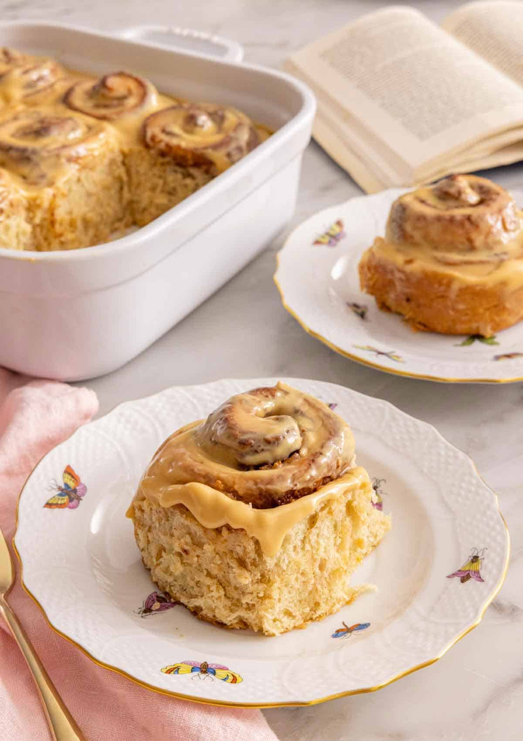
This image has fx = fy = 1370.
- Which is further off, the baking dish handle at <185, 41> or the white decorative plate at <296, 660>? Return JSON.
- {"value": "baking dish handle"}
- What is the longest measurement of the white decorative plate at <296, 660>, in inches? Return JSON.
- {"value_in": 7.8}
